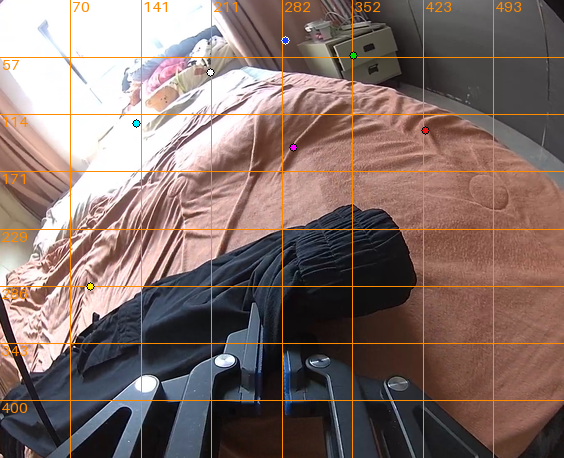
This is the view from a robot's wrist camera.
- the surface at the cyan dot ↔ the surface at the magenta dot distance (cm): 129.7
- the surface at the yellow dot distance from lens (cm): 48.2
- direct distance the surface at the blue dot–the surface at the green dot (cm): 52.4
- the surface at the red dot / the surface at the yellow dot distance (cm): 71.6
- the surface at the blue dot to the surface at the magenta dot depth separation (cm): 90.1
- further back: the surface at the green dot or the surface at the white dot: surface at the white dot
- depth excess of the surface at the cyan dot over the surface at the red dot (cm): 95.1
